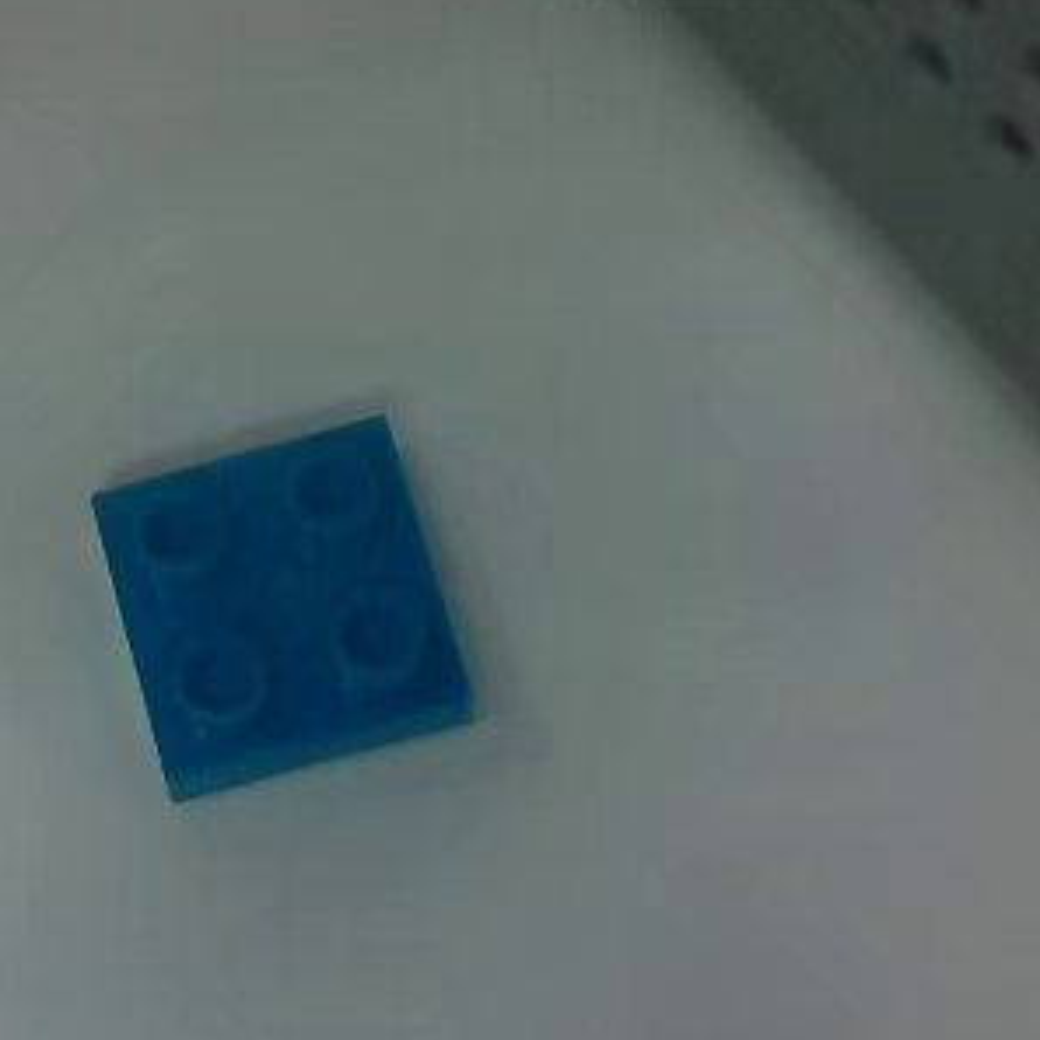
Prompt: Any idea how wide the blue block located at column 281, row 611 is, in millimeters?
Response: Around 32 mm.

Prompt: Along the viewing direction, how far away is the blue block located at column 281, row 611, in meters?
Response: Around 0.211 m.

